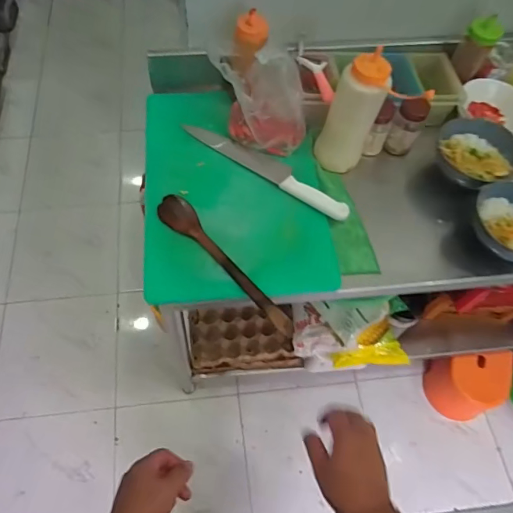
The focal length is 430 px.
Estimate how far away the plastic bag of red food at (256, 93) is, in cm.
77.3
